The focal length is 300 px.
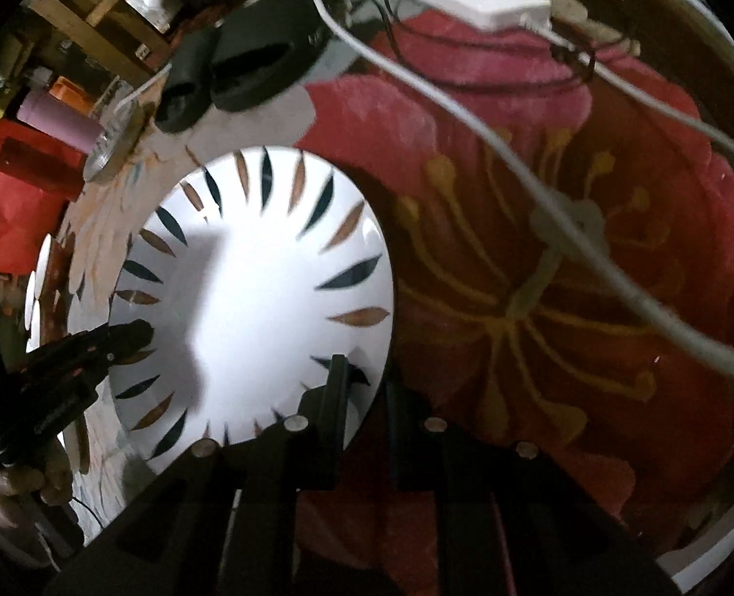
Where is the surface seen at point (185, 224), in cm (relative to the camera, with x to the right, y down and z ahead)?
(-12.7, -5.1, 17.7)

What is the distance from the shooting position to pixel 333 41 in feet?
0.64

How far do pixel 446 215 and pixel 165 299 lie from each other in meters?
0.20

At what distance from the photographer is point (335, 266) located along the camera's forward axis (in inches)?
5.65

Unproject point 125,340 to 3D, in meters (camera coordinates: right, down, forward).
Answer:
(-0.161, 0.029, 0.151)

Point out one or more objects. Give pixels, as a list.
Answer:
- cable (533, 182)

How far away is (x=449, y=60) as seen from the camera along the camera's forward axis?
0.526ft

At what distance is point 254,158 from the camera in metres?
0.15

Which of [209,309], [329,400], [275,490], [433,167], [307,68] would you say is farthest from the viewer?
[307,68]

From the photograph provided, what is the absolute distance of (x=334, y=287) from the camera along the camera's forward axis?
0.14m

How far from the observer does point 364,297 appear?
128mm

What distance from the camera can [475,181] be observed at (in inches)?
5.64

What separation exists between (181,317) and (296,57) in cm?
22.1

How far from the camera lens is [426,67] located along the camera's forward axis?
6.47 inches

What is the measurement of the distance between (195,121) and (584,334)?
359mm

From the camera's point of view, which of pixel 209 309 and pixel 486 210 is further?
pixel 209 309

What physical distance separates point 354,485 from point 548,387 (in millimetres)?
110

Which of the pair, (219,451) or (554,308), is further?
(554,308)
